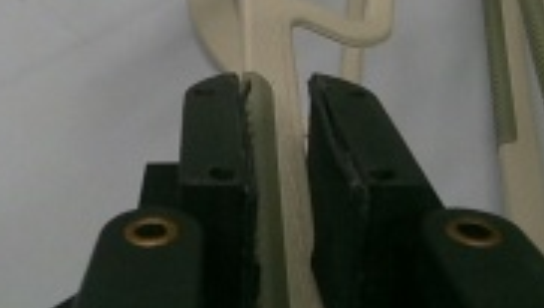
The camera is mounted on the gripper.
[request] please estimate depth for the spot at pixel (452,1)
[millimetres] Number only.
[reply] 255
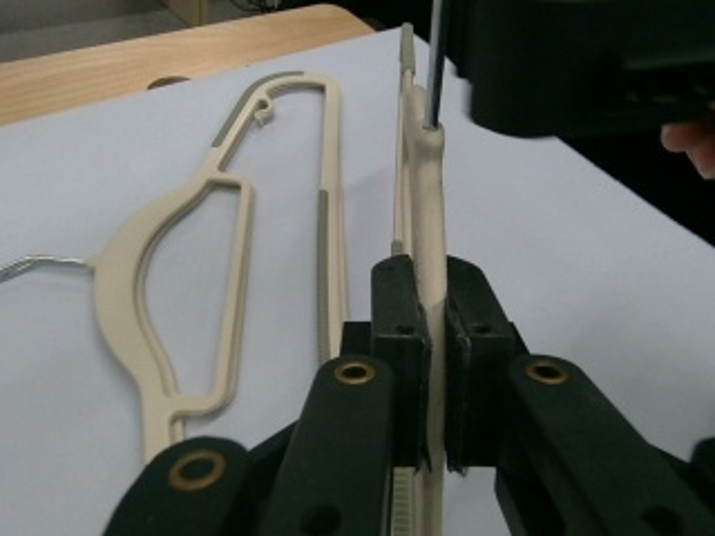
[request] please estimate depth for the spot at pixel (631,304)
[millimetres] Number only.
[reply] 326
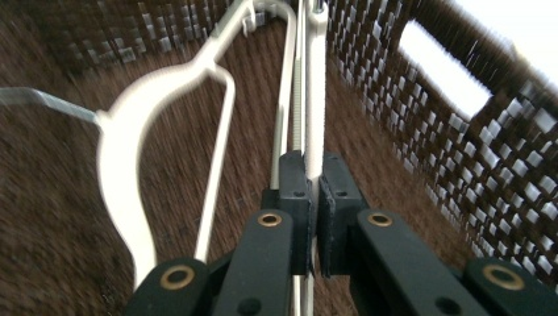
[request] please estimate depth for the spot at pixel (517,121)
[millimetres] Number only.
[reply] 162
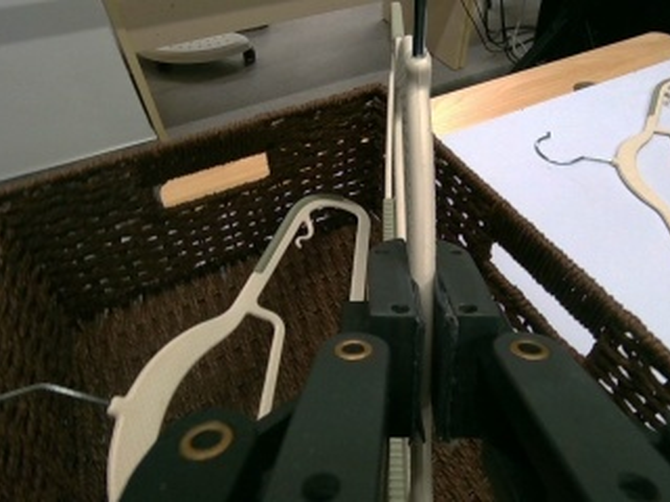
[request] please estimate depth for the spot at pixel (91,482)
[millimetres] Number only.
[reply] 268
